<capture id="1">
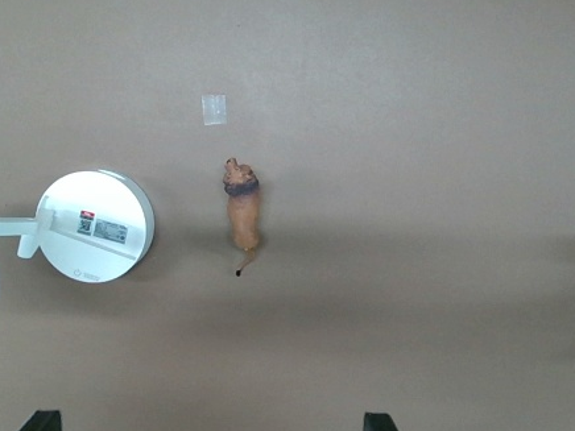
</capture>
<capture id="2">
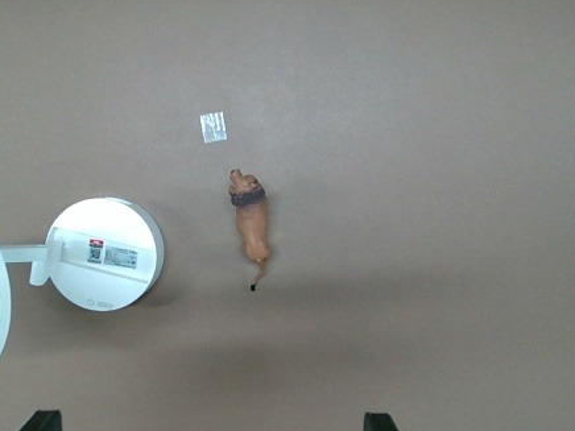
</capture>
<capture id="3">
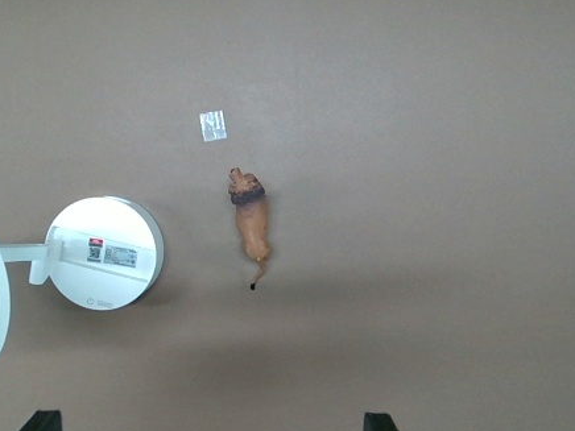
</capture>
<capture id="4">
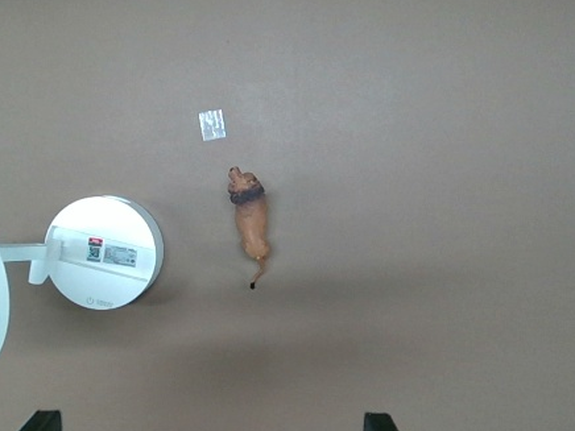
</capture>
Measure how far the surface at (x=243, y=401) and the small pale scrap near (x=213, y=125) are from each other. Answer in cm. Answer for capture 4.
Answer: 30.4
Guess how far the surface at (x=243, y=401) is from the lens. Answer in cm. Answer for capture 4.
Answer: 56.0
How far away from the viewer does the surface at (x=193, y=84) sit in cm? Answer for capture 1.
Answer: 53.0
